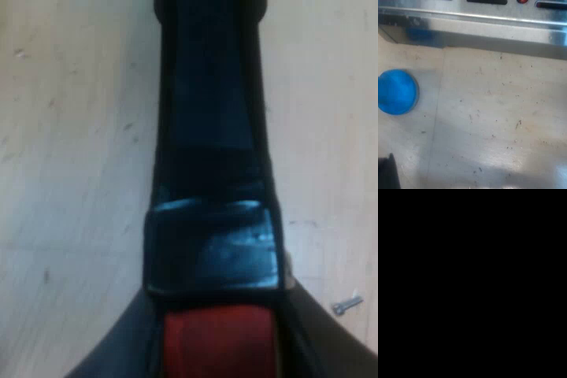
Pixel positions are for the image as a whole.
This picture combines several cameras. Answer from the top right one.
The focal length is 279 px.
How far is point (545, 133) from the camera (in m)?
0.274
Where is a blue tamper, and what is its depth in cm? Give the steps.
Pixel: (395, 91)
Edges: (386, 70), (386, 113)
Size in pixels = 113 − 70 = 43 px
Real size ≈ 4.6 cm
Depth = focal length × real size / size in pixels = 279 × 4.6 / 43 = 29.8 cm
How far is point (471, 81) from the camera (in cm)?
29.6
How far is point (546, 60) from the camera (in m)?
0.275
